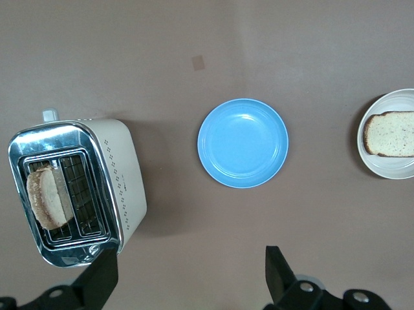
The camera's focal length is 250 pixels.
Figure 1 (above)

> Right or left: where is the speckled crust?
Right.
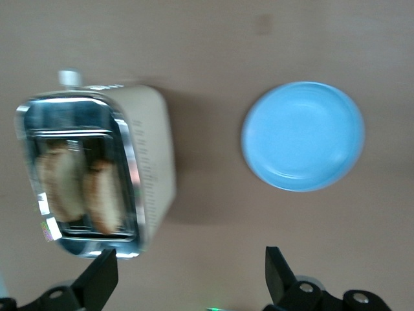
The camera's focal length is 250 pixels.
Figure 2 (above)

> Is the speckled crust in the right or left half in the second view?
Left.
